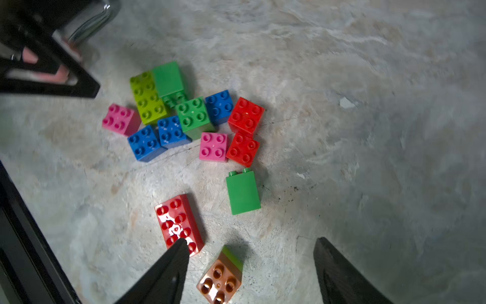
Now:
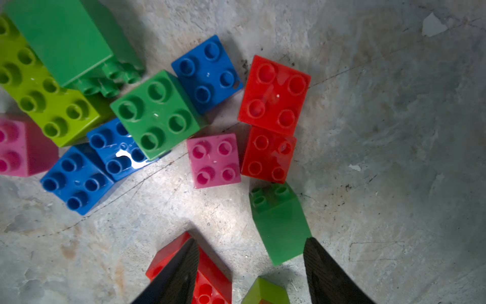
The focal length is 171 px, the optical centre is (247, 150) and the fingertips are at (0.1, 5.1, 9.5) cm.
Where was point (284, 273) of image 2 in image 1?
[243, 249]
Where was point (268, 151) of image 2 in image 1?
[242, 145]
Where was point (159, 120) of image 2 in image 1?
[193, 114]
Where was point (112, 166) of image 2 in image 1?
[163, 136]
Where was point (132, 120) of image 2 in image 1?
[181, 112]
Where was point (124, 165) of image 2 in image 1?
[169, 136]
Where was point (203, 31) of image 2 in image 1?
[223, 89]
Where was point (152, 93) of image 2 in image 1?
[193, 103]
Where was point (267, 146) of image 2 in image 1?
[242, 142]
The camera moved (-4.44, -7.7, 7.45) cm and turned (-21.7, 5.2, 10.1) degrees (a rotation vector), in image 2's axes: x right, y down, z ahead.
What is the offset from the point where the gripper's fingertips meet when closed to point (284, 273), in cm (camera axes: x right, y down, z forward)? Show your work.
Same point in image 1: (243, 249)
Lens distortion: small
Without the rotation = (243, 249) rotated by (21.7, -5.2, -10.1) degrees = (239, 176)
Parallax in y = 176 - 273 = -97 px
Pixels from centre = 176 - 150 = 26 px
Depth = (focal length * move down - pixels from centre * move ahead) / parallax = (171 * (-7.7) - 26 * 7.45) / (-97) = (-1316.7 - 193.7) / (-97) = -1510.4 / (-97) = 15.6 cm
Right of the camera ~ 3.3 cm
Down from the camera ~ 10.5 cm
From the fingertips = (right, down, depth) - fingertips = (3.3, 10.5, 15.6) - (0.1, 5.1, 9.5) = (3.2, 5.4, 6.1) cm
Would the fingertips close on that exact spot? no
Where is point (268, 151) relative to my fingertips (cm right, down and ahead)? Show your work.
Same point in image 1: (242, 145)
Lens distortion: small
Without the rotation = (242, 145) rotated by (21.7, -5.2, -10.1) degrees = (218, 79)
Parallax in y = 79 - 151 = -72 px
Pixels from centre = 79 - 150 = -71 px
Depth = (focal length * move down - pixels from centre * move ahead) / parallax = (171 * (-7.7) - (-71) * 7.45) / (-72) = (-1316.7 - (-528.95)) / (-72) = -787.75 / (-72) = 10.9 cm
Right of the camera = (x - centre x) * depth / focal length = (268 - 247) * 10.9 / 171 = 1.3 cm
Down from the camera = (y - centre y) * depth / focal length = (151 - 150) * 10.9 / 171 = 0.1 cm
From the fingertips = (right, down, depth) - fingertips = (1.3, 0.1, 10.9) - (0.1, 5.1, 9.5) = (1.2, -5.0, 1.4) cm
Would the fingertips close on that exact spot? no
